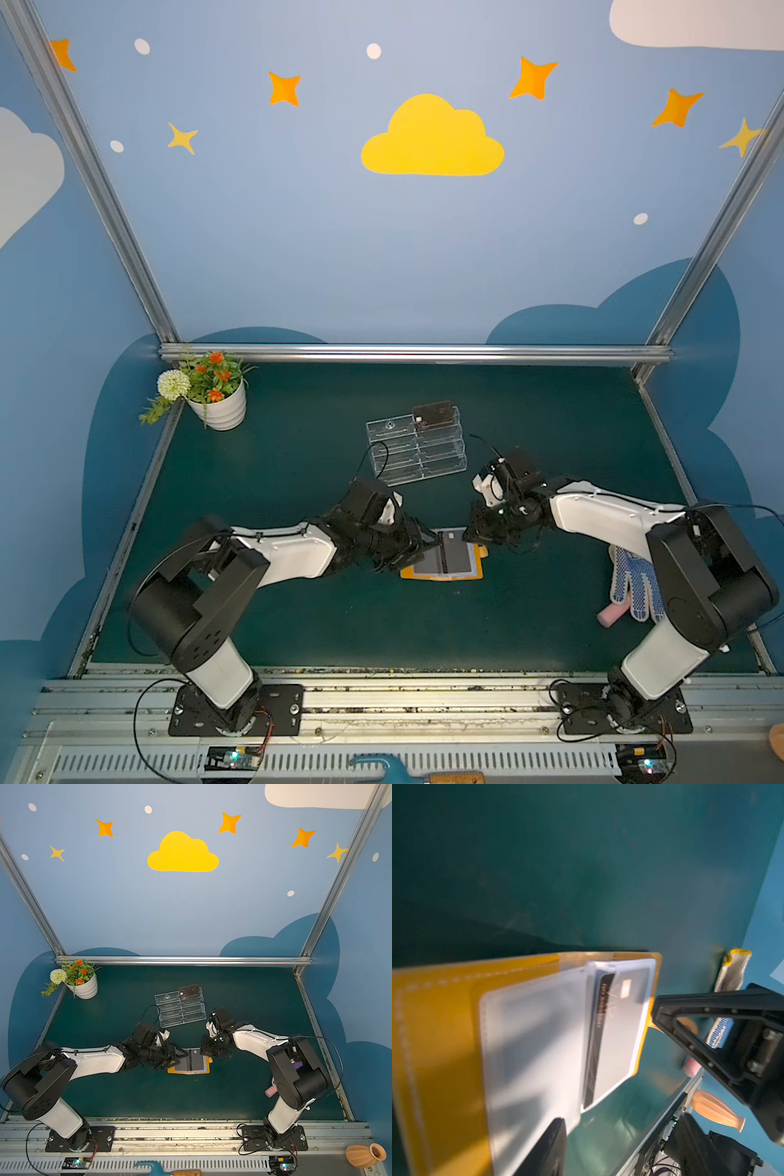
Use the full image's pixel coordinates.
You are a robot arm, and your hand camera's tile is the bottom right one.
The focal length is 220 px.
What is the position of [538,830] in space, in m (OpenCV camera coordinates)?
(-0.016, -0.048, 0.085)

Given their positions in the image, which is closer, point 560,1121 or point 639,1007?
point 560,1121

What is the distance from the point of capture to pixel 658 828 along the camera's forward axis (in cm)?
13.4

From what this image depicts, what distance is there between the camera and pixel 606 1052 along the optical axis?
5.55 inches

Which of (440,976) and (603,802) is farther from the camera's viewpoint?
(603,802)

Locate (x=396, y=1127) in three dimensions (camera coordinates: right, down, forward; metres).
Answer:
(-0.060, 0.044, 0.075)

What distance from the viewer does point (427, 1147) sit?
0.075m

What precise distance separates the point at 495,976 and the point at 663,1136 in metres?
0.421

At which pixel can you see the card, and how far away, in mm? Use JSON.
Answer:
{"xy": [602, 1017], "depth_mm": 127}

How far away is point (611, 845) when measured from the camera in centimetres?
11.1

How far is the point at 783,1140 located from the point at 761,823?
38.6 cm

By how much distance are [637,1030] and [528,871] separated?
12.3cm

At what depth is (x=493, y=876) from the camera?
0.078 metres

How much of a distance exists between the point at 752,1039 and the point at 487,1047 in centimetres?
14.3

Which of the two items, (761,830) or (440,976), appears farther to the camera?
(761,830)

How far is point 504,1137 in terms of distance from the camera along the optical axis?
95 millimetres

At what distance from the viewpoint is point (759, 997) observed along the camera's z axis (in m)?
0.119

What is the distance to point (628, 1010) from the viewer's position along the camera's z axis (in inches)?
5.76
